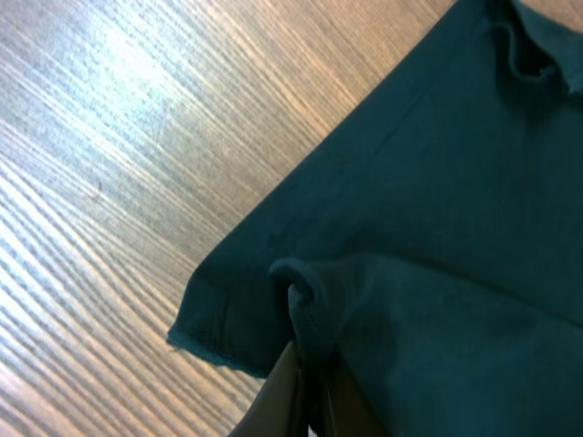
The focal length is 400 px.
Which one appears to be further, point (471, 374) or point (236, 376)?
point (471, 374)

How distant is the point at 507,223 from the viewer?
0.850ft

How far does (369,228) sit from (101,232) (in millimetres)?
150

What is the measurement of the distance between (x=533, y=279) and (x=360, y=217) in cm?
13.7

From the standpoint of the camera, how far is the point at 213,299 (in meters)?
0.223

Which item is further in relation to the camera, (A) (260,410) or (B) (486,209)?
(B) (486,209)

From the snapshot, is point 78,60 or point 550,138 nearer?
point 78,60

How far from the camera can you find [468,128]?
25.3cm

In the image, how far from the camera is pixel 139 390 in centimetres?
21.8

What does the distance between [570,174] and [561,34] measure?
0.320ft

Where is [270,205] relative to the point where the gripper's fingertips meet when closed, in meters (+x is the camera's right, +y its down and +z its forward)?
(-0.017, -0.041, 0.133)

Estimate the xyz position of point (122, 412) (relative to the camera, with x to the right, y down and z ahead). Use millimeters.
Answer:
(-91, 105, 217)

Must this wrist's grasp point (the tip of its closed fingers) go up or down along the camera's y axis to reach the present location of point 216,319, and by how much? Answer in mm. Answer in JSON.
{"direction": "down", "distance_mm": 23}

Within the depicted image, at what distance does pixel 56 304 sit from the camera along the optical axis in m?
0.209

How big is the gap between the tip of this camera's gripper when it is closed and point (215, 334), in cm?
13.9

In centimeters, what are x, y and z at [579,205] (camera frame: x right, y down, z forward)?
(20.9, -0.9, 27.1)

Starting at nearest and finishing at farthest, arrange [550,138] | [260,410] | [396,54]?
[260,410], [396,54], [550,138]

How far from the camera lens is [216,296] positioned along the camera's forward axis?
0.733 ft

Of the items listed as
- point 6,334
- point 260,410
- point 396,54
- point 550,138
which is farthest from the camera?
point 550,138

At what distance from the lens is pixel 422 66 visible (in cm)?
24.5

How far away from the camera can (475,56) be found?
25.5 cm

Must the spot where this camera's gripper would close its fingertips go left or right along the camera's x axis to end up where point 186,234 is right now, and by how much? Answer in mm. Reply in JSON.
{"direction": "left", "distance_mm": 62}

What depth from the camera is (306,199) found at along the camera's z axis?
232 millimetres

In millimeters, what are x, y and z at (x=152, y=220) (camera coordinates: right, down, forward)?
(-74, 1, 216)

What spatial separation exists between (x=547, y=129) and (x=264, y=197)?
8.11 inches

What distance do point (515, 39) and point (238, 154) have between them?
20.3 centimetres

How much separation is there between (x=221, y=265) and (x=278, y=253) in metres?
0.033
